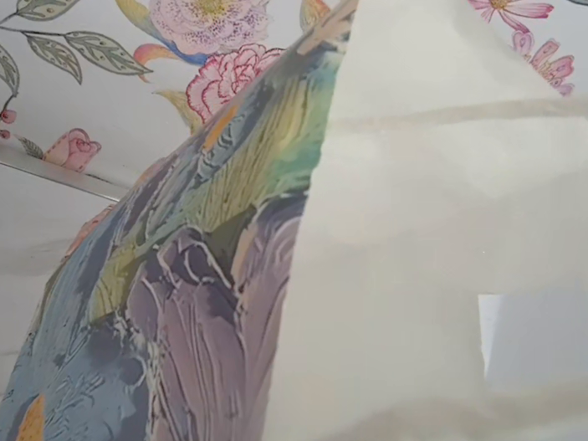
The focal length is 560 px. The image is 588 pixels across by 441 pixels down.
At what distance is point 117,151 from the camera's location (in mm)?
646

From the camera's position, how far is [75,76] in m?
0.58

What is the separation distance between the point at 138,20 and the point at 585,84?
521mm

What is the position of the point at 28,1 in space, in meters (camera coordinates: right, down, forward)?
(-0.256, -0.196, 0.515)

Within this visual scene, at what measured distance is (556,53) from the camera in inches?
26.05

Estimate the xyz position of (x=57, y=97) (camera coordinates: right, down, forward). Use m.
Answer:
(-0.259, -0.125, 0.587)

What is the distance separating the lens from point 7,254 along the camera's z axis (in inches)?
20.15

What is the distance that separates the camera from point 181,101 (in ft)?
2.04

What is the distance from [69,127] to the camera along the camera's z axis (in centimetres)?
61.4

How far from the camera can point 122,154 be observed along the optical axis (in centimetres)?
65.0

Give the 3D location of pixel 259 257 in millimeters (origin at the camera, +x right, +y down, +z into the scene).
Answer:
(-7, 6, 106)

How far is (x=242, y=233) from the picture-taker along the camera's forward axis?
0.11m

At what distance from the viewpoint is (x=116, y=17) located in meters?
0.54
